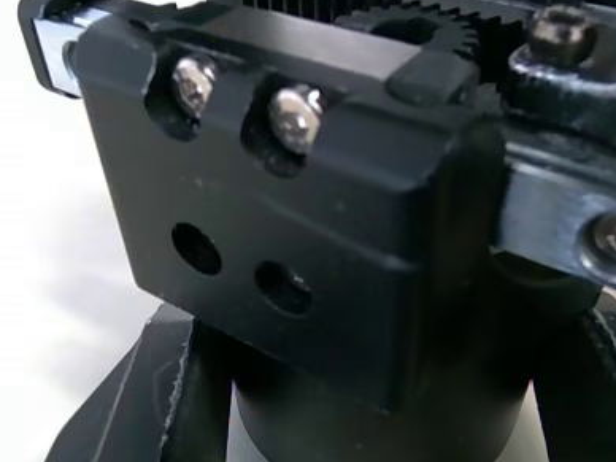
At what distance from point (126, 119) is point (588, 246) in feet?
0.145

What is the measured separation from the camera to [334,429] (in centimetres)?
7.8

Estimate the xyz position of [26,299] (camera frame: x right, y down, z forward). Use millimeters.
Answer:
(-50, 12, 113)

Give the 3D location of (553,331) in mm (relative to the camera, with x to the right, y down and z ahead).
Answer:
(30, 12, 74)

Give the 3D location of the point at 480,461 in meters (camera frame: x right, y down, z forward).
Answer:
(0.023, 0.031, 0.084)

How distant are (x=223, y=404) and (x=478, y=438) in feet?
0.111

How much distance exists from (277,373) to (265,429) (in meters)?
0.012

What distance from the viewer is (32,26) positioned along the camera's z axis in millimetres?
72

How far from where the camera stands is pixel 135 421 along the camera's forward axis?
0.209ft

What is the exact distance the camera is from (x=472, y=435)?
0.263 ft

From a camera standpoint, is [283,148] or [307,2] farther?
[307,2]

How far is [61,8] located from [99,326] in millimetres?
56

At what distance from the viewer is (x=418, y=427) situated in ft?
0.250

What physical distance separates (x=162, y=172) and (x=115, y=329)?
0.056 meters

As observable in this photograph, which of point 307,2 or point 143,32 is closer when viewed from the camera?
point 143,32

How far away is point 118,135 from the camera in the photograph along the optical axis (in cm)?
6.2

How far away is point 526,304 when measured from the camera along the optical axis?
0.066m

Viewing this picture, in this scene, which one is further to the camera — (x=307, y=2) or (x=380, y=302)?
(x=307, y=2)

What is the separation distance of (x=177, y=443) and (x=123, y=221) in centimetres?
2.4

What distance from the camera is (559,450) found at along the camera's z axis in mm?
77

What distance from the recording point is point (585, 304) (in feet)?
0.239
